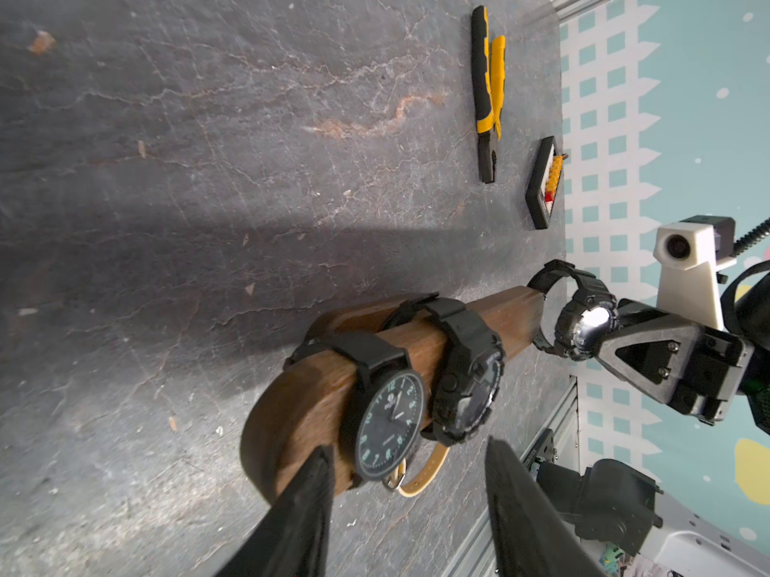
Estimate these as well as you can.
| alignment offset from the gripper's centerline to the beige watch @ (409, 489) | right: 0.1 cm and down: 16.2 cm |
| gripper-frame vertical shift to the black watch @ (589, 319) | down: 5.4 cm |
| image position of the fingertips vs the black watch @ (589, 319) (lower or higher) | lower |
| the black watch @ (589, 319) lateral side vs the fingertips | right |
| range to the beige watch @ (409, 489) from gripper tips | 18.7 cm |
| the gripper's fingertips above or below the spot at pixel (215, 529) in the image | above |
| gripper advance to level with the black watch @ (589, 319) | 15.4 cm |
